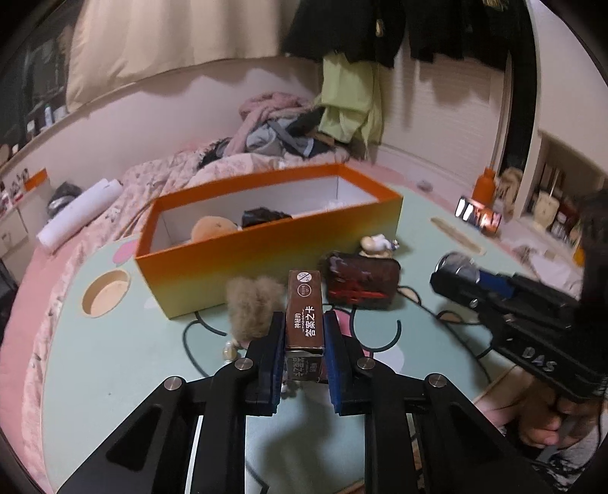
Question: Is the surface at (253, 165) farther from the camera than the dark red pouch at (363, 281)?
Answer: yes

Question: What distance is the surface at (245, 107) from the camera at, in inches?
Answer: 44.6in

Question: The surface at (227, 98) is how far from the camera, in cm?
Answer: 107.7cm

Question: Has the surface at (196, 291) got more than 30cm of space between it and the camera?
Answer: no

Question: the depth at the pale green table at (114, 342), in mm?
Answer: 165mm

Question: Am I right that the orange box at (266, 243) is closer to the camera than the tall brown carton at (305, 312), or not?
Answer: no

